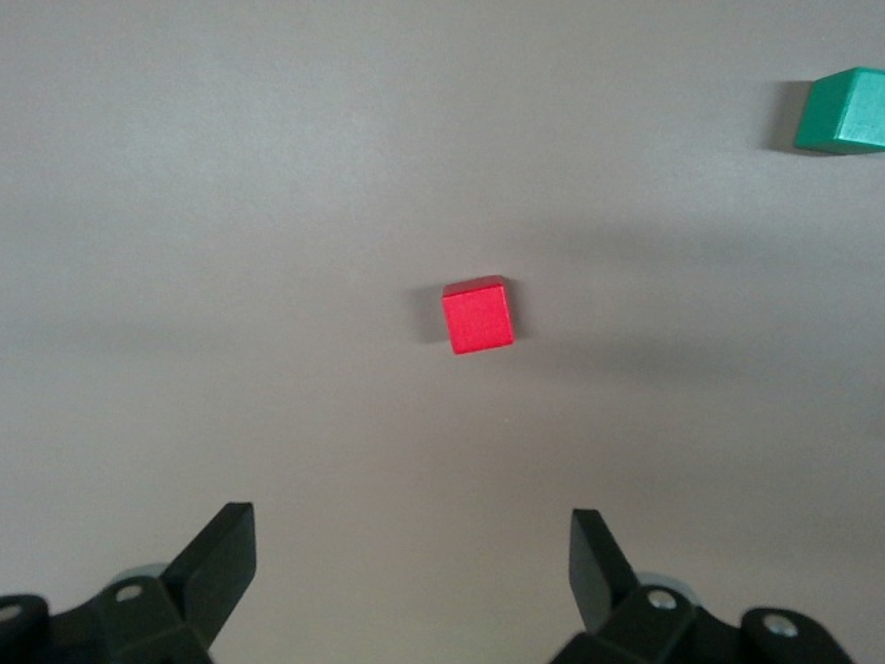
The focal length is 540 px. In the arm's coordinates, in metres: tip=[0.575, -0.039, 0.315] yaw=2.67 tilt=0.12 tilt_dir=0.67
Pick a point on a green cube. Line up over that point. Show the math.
Green cube: at (844, 118)
Going straight down, the gripper lands at: (450, 348)
Offset right in the picture ≈ 0.283 m
Offset up in the picture ≈ 0.168 m
Picture right, in the arm's axes = (cos(yaw), sin(yaw)) = (cos(2.67), sin(2.67)) = (-0.891, 0.454)
Picture up, in the arm's axes = (-sin(yaw), cos(yaw)) = (-0.454, -0.891)
Move = offset right · picture right + offset up · picture up = 0.283 · (-0.891, 0.454) + 0.168 · (-0.454, -0.891) = (-0.328, -0.021) m
New position = tip + move = (0.575, -0.039) + (-0.328, -0.021) = (0.247, -0.060) m
Distance to move = √((-0.328)² + (-0.021)²) = 0.329 m
Lined up already (within 0.02 m)? 0.329 ≥ 0.02, so no
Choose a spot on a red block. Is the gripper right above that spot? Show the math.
Red block: at (474, 305)
Going straight down, the gripper lands at: (450, 348)
Offset right in the picture ≈ 0.020 m
Offset up in the picture ≈ 0.035 m
Picture right, in the arm's axes = (cos(yaw), sin(yaw)) = (cos(2.67), sin(2.67)) = (-0.891, 0.454)
Picture up, in the arm's axes = (-sin(yaw), cos(yaw)) = (-0.454, -0.891)
Move = offset right · picture right + offset up · picture up = 0.020 · (-0.891, 0.454) + 0.035 · (-0.454, -0.891) = (-0.034, -0.022) m
New position = tip + move = (0.575, -0.039) + (-0.034, -0.022) = (0.541, -0.061) m
Distance to move = √((-0.034)² + (-0.022)²) = 0.040 m
Lined up (within 0.02 m)? 0.040 ≥ 0.02, so no
